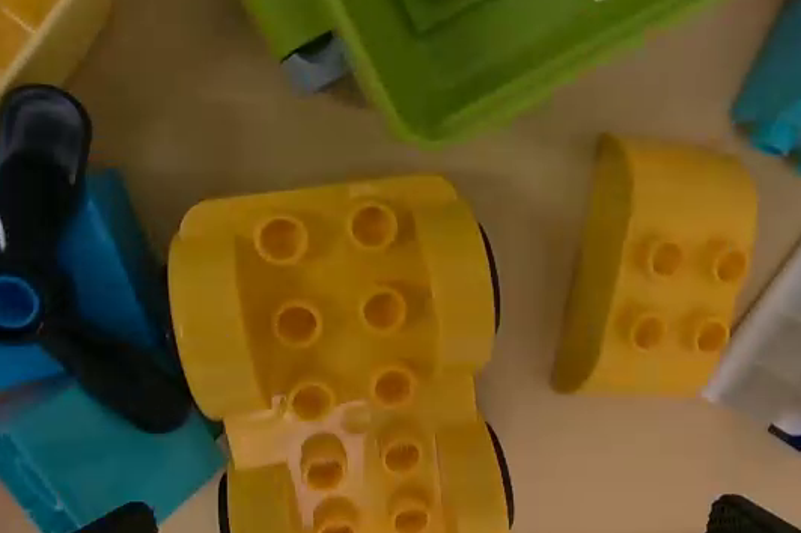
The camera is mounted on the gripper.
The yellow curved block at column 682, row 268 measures 0.04 m across.
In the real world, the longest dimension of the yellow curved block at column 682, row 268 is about 0.06 m.
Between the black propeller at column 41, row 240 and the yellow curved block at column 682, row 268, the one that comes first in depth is the black propeller.
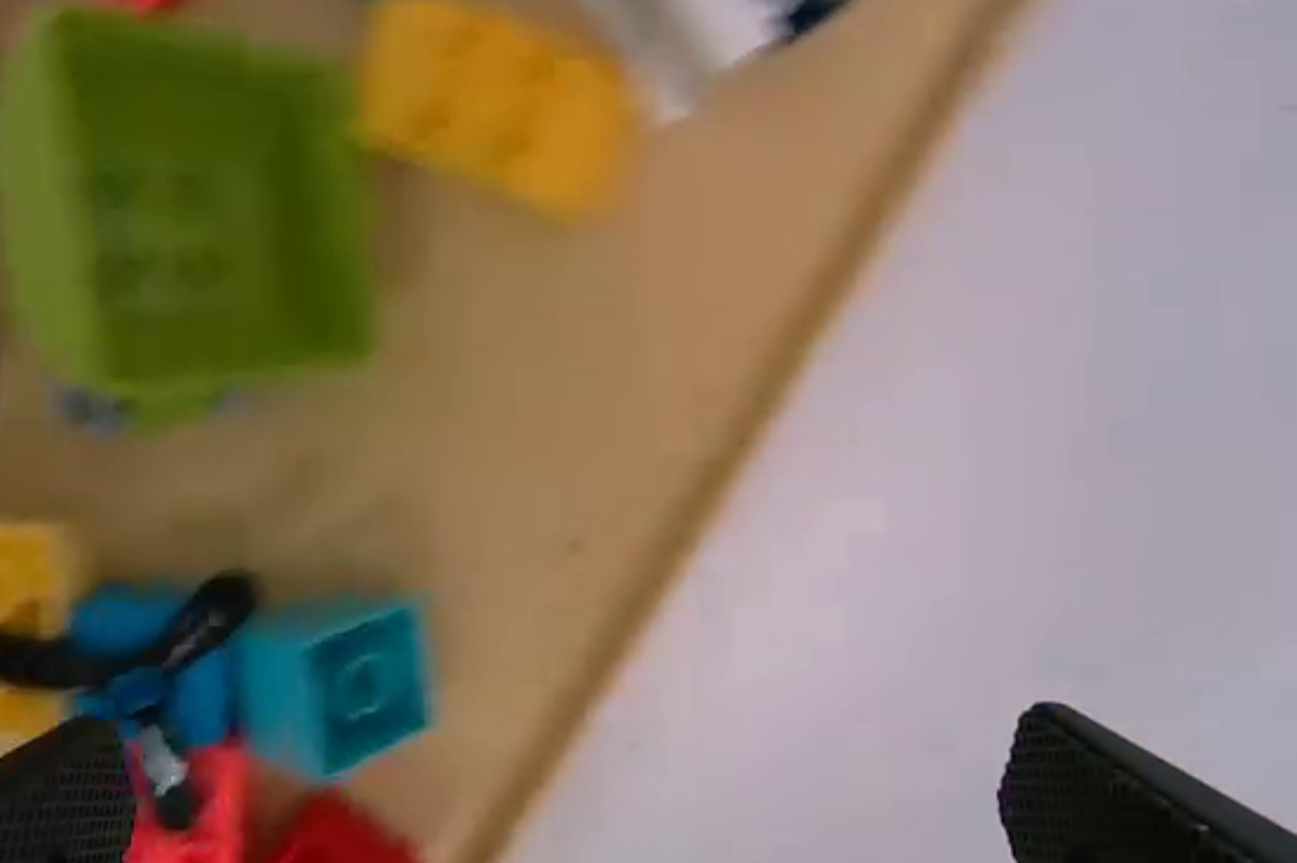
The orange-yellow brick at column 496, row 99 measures 0.04 m across.
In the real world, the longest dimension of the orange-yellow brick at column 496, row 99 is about 0.06 m.
